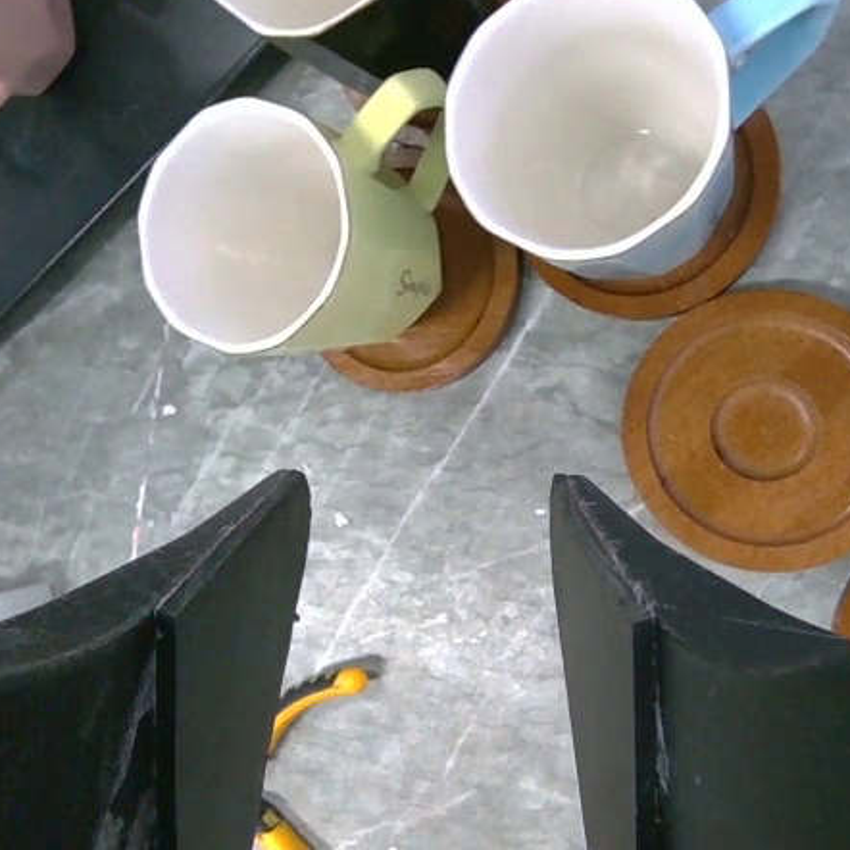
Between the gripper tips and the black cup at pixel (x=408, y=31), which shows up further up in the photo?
The black cup at pixel (x=408, y=31).
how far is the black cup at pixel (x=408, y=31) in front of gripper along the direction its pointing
190 millimetres.
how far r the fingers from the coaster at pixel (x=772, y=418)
218 millimetres.
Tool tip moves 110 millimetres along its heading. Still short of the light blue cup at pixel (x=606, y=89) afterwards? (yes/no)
Yes.
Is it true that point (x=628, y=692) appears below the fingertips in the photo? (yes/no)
Yes.
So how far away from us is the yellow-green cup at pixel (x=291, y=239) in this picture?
330 millimetres.
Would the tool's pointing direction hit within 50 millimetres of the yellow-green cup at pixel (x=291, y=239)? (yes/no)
No.
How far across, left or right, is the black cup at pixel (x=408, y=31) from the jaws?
13 millimetres left.
